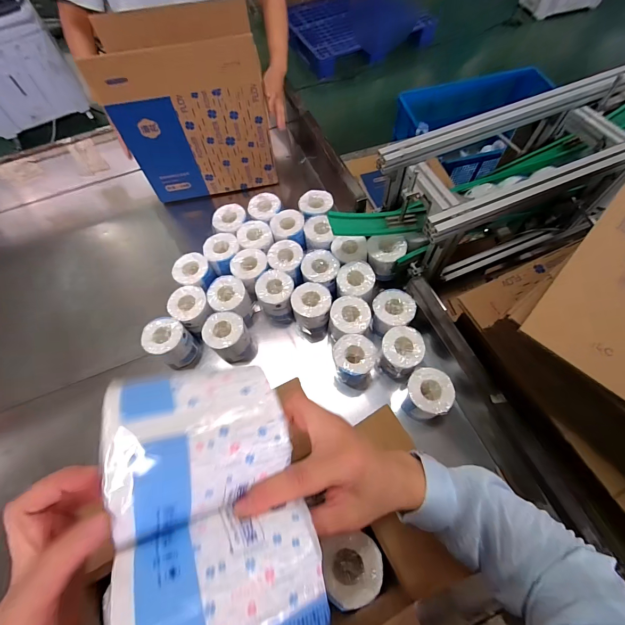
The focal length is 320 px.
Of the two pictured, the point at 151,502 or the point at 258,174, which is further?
the point at 258,174

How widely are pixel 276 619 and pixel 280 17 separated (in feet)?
4.191

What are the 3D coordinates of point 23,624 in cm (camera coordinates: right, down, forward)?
(-15.3, 16.6, 17.2)

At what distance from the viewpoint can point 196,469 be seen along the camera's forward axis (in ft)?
0.627

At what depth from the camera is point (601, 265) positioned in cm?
52.3

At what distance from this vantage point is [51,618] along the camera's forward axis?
0.593 feet

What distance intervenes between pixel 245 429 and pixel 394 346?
56.5 cm

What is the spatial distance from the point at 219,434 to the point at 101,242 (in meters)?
1.197

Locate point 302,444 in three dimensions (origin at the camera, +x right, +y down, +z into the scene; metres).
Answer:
(-0.008, 0.097, 0.239)

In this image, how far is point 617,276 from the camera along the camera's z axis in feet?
1.644

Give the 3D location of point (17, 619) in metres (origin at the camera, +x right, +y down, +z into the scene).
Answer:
(-0.158, 0.164, 0.173)

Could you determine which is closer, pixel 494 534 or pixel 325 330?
pixel 494 534

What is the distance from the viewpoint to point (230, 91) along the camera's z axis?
2.708 feet

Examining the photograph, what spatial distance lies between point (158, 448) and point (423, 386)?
23.59 inches

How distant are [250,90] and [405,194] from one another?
1.615ft

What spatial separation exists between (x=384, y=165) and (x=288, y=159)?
694 mm

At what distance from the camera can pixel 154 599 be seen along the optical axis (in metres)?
0.163

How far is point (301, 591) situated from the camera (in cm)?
17.8

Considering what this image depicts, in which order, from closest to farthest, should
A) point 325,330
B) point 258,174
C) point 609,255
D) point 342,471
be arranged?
1. point 342,471
2. point 609,255
3. point 325,330
4. point 258,174

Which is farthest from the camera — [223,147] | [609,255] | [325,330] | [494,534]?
[223,147]

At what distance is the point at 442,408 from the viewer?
65.9 cm

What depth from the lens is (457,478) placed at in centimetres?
29.7
